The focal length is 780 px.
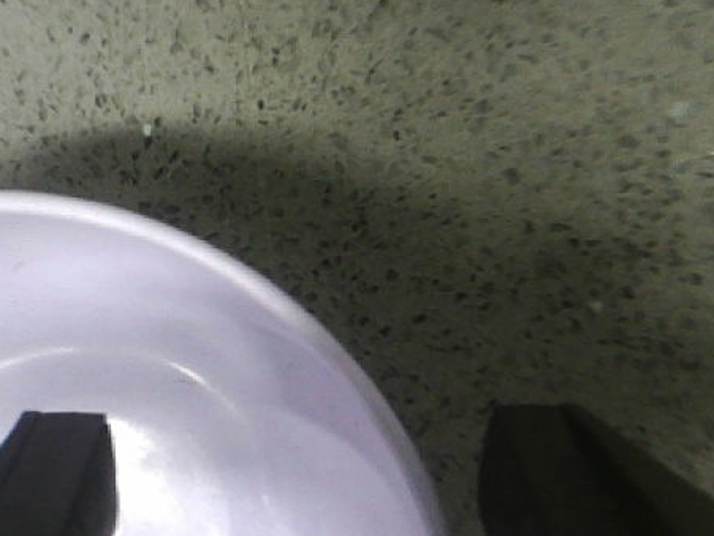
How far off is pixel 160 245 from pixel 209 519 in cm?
7.3

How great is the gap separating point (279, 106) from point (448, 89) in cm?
3.4

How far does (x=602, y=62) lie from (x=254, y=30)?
70 millimetres

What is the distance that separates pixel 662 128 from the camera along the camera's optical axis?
0.534 ft

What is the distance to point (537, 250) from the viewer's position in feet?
0.53

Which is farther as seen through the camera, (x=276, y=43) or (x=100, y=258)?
(x=276, y=43)

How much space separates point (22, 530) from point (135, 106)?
9.8cm

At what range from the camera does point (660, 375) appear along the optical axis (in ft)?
0.54

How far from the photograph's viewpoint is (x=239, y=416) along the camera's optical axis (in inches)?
5.79

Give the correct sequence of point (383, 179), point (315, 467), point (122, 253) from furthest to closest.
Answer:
point (383, 179) → point (315, 467) → point (122, 253)

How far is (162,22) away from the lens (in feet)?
0.52

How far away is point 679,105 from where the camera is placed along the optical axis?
0.534ft

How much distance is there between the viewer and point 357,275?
16.1cm

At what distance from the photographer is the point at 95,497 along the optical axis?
96 millimetres

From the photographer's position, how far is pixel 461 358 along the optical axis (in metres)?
0.16

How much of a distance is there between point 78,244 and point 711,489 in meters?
0.13

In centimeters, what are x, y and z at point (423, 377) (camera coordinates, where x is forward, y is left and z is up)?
(16.2, -1.3, -2.2)

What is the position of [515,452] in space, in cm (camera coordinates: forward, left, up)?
(10.1, -2.0, -2.3)

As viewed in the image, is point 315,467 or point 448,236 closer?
point 315,467

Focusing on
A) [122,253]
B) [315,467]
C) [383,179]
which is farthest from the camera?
[383,179]

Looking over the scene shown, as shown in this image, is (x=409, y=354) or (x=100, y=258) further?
(x=409, y=354)

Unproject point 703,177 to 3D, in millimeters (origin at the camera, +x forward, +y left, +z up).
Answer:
(163, -69, 18)

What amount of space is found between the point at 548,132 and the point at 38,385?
0.369 ft
